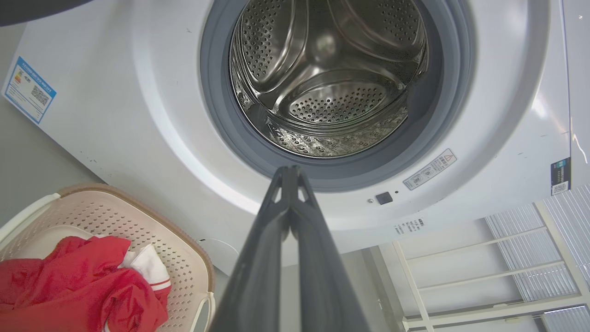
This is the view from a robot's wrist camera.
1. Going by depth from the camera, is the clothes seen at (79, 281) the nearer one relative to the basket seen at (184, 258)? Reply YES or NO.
YES
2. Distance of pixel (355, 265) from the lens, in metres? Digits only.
1.375
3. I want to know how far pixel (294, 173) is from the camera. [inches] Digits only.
3.9
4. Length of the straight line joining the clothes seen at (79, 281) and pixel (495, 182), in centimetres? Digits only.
62.1
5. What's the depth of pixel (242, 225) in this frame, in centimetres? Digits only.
45.3
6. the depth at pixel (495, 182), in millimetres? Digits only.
317
